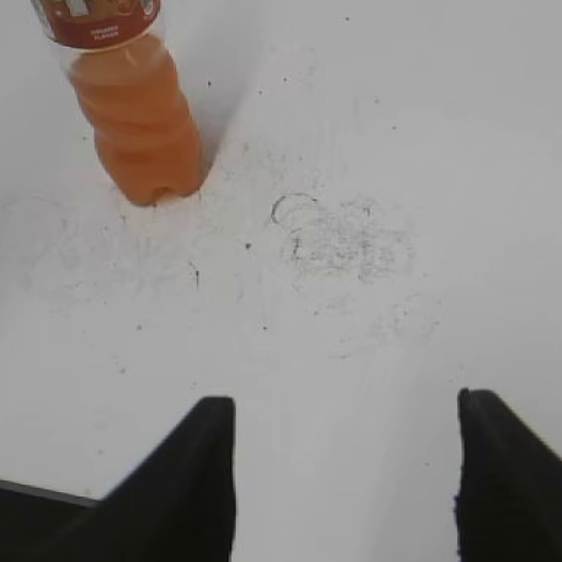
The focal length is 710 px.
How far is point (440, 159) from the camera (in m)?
0.451
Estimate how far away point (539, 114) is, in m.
0.467
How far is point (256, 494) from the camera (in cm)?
33.3
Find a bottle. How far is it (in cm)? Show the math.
Pixel: (107, 24)
Edges: (79, 98), (170, 59)
Span in the image = sqrt((170 - 79)**2 + (98 - 59)**2) = 99 px
True span ~ 4.8 cm
Depth = focal length * true span / span in the image = 710 * 4.8 / 99 = 34.4 cm
